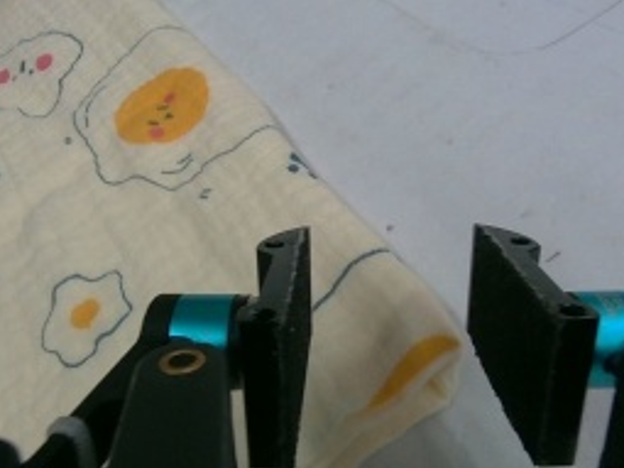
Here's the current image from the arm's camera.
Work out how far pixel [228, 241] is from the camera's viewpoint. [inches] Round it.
6
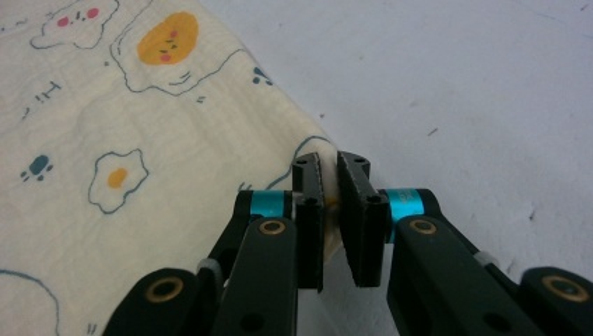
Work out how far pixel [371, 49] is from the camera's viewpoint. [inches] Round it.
6
